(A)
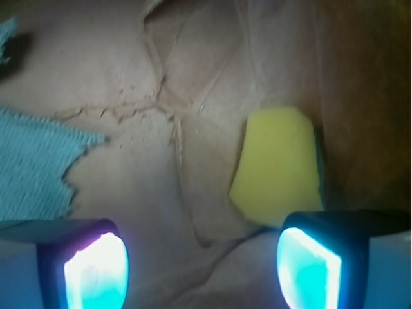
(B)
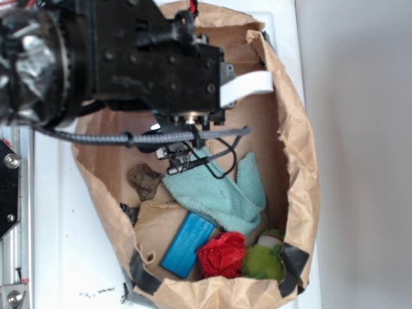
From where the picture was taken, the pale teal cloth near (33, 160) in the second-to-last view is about 9.6 cm away.
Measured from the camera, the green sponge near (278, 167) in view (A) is 9.8 cm away.
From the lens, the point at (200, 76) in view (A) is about 11.2 cm away.
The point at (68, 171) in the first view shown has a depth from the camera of 10.4 cm.
